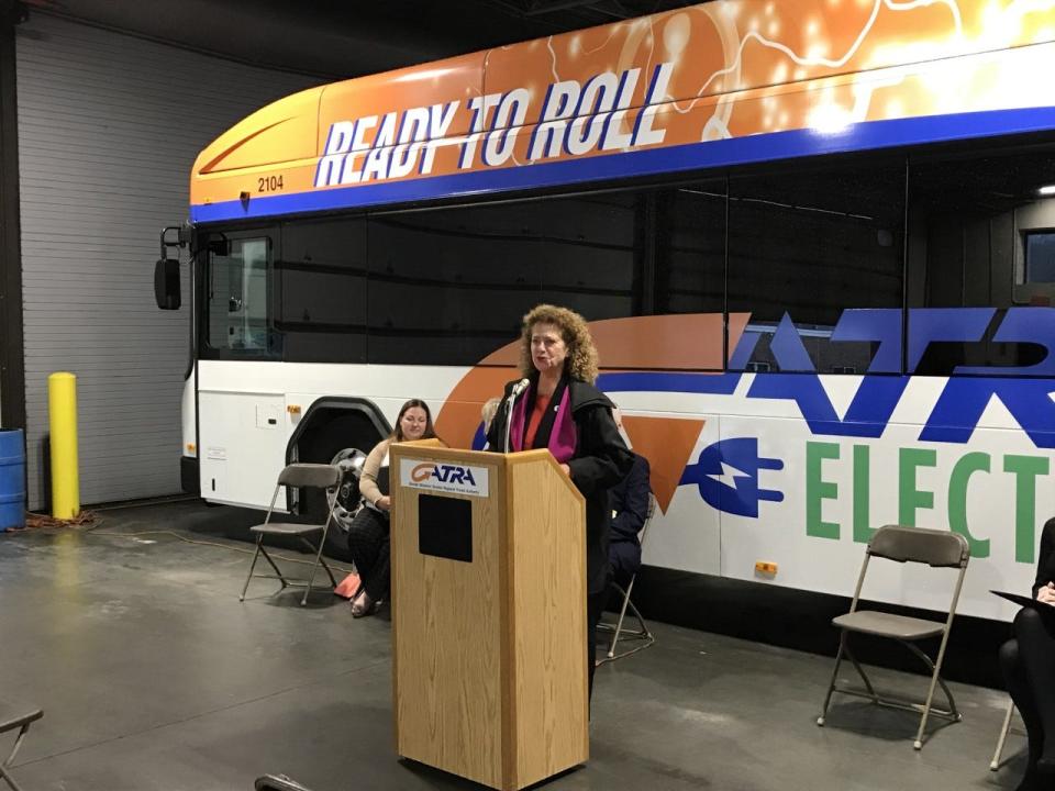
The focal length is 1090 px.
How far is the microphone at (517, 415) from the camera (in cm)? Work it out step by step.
Edge pixels: (522, 380), (515, 452)
Real size across the view ≈ 27.2 cm
Size in pixels = sqrt((522 - 515)^2 + (452 - 380)^2) = 72 px
Distance from the camera = focal length * real size / size in pixels = 1090 * 27.2 / 72 = 411.8 cm
